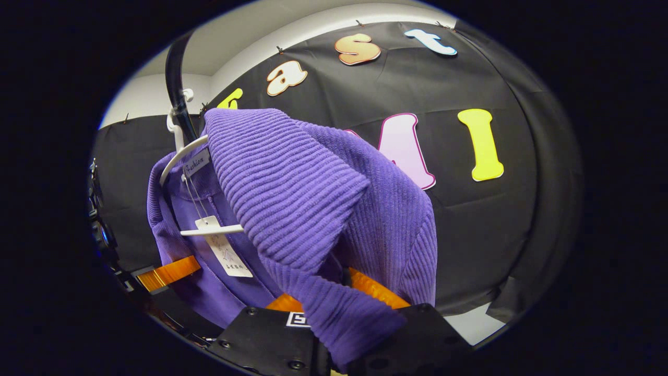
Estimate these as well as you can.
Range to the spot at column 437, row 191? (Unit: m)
About 0.482 m.

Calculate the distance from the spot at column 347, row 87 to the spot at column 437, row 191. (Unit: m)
About 0.539 m.

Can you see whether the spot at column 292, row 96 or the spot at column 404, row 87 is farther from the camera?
The spot at column 292, row 96.

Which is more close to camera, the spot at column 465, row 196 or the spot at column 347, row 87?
The spot at column 465, row 196.

